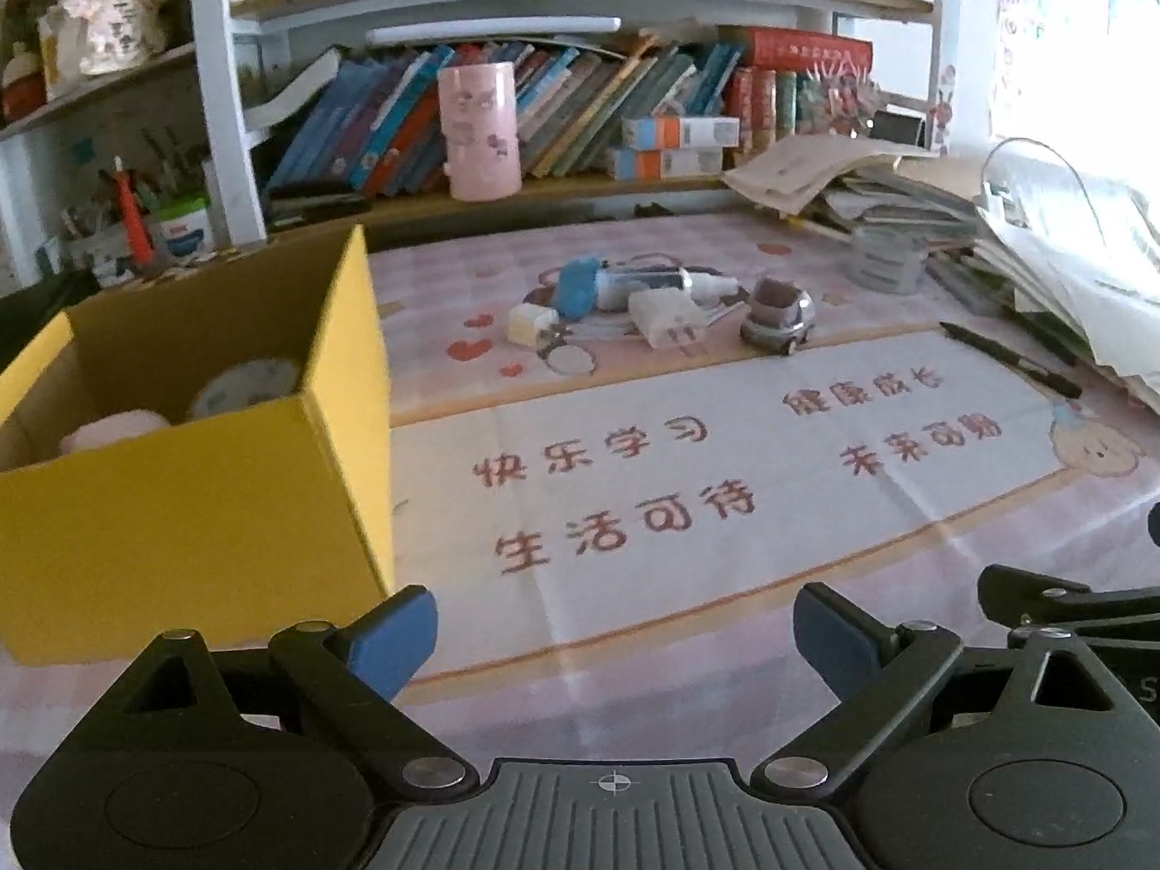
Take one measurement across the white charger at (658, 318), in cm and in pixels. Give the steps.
Actual size ≈ 5.6 cm
Edge pixels: (631, 323), (707, 310)
Size in the image = √((707 - 631)² + (323 - 310)²) = 77 px
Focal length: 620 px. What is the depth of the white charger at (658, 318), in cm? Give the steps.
Distance = focal length × actual size / size in the image = 620 × 5.6 / 77 = 45.1 cm
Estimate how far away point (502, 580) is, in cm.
26.9
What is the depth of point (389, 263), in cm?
60.9
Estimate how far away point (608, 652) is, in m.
0.239
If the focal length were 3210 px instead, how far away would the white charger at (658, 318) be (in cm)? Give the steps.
Distance = focal length × actual size / size in the image = 3210 × 5.6 / 77 = 233.5 cm
